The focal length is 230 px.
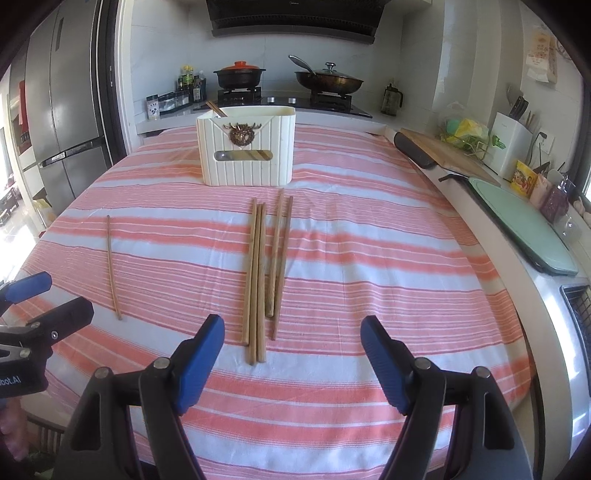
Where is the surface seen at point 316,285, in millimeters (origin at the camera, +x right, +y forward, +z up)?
(26, 234, -31)

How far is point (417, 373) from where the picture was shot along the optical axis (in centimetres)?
6.5

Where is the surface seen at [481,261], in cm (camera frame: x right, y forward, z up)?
(30.6, 27.1, -1.0)

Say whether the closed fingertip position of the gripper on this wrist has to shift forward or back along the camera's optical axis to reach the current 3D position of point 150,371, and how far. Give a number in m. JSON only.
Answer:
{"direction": "back", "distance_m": 0.066}

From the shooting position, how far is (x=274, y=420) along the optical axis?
0.135 m

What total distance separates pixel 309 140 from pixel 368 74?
902mm

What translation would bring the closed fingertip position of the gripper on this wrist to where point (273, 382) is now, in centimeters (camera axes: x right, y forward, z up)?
(-1.5, 2.8, -6.3)

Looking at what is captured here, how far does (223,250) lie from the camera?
0.863ft

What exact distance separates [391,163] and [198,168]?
0.472 m

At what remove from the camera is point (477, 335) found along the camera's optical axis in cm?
18.5

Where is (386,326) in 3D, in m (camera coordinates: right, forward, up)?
(0.093, 0.200, -0.069)

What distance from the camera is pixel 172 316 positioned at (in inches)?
7.57

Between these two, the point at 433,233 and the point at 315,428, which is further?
the point at 433,233

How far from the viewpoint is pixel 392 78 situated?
3.070ft

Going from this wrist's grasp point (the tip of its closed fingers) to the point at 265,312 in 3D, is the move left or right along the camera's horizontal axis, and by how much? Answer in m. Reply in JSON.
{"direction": "left", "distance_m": 0.025}

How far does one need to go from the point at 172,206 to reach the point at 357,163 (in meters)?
0.400

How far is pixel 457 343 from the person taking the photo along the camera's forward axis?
0.182 meters

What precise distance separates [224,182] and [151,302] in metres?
0.243

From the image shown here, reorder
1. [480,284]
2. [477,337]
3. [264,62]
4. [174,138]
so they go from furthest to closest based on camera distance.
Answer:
[264,62] → [174,138] → [480,284] → [477,337]

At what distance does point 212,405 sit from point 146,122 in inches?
40.73

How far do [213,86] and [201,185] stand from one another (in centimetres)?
114.0

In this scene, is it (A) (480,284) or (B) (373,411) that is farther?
(A) (480,284)

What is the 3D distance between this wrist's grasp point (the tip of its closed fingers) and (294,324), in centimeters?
7.6

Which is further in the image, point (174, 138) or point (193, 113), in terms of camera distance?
point (193, 113)

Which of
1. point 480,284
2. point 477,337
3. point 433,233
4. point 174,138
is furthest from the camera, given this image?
point 174,138

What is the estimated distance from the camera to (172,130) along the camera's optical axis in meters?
0.697

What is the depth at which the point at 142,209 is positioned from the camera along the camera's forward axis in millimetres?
318
